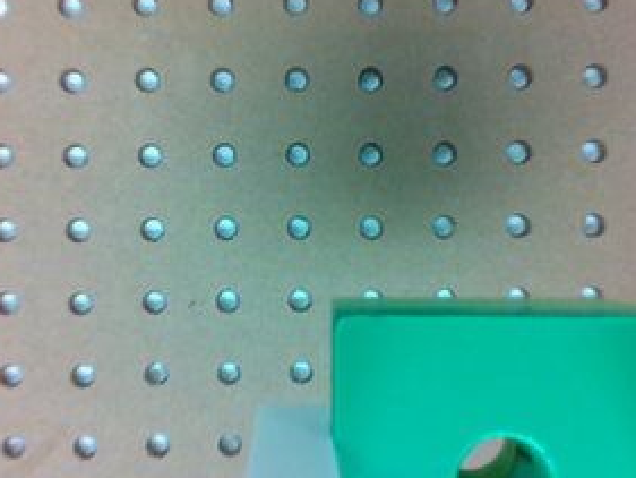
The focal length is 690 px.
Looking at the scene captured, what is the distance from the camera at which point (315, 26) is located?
9.29 inches

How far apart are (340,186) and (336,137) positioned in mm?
17

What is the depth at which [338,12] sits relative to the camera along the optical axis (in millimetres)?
236

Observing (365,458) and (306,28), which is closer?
(365,458)

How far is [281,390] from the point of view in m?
0.243

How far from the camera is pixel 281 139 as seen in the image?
0.781 feet

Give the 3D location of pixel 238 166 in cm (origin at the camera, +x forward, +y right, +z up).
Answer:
(23.9, -2.7, 2.5)

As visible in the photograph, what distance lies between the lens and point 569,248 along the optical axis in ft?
0.791

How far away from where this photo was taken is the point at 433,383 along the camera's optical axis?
0.116m

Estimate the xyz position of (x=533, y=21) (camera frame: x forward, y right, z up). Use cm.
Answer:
(23.7, 7.2, 7.3)

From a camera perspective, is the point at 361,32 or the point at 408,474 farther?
the point at 361,32

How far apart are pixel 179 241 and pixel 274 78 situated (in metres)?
0.065

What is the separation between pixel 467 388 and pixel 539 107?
0.149 meters

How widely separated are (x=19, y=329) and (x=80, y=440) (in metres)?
0.044

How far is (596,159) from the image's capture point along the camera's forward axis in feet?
0.786

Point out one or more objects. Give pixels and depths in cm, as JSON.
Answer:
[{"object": "green block", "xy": [496, 415], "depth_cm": 11.6}]

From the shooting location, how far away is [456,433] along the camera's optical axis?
11.6 centimetres
